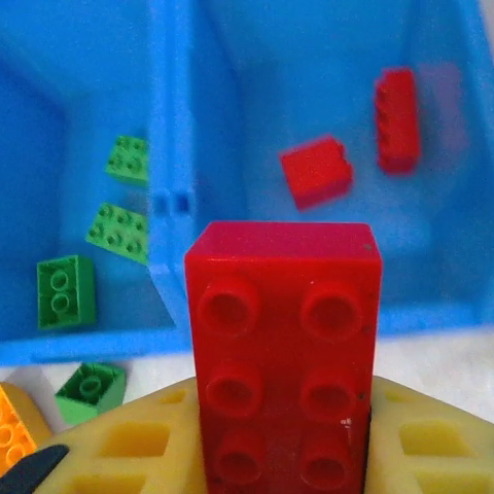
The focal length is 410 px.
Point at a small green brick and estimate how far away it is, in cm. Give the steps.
Pixel: (129, 159)
Opposite edges: (125, 181), (136, 138)
Size in pixels = sqrt((136 - 125)^2 + (181 - 138)^2) = 44 px
True size: about 3.3 cm
Distance = focal length * true size / size in pixels = 410 * 3.3 / 44 = 30.8 cm
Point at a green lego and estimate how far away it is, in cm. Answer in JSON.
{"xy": [94, 390], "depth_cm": 27.0}
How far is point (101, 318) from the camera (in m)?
0.29
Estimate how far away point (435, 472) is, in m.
0.06
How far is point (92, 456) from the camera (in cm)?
6.1
